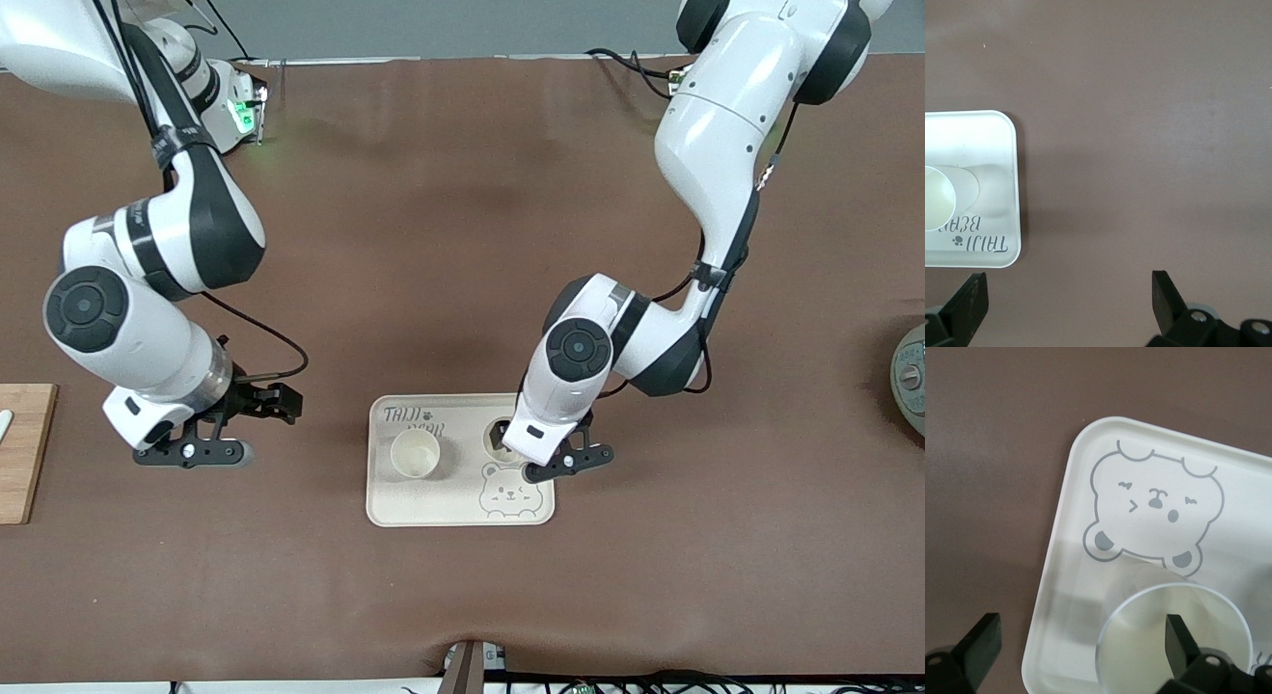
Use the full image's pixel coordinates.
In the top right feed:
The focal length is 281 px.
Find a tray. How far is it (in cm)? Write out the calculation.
Location: (1011, 188)
Edge pixels: (937, 112), (937, 266)
Apparent span = 266 - 112 = 154 px
True span ≈ 22.3 cm
Distance from the camera = focal length * true span / apparent span = 281 * 22.3 / 154 = 40.7 cm
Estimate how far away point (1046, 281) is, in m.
0.406
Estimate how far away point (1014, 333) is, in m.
0.418
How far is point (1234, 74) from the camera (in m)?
0.358
